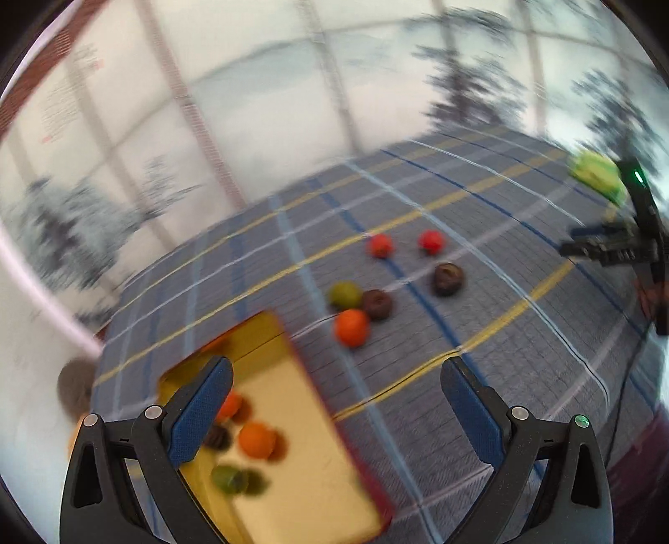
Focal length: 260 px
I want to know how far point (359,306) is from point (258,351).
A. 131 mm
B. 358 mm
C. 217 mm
A
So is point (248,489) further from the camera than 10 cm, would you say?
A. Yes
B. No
A
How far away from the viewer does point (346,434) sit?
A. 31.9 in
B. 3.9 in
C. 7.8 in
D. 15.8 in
C
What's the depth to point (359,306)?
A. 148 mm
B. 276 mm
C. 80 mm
B
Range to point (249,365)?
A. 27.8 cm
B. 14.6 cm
A
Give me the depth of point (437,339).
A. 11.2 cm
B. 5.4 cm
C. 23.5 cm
C
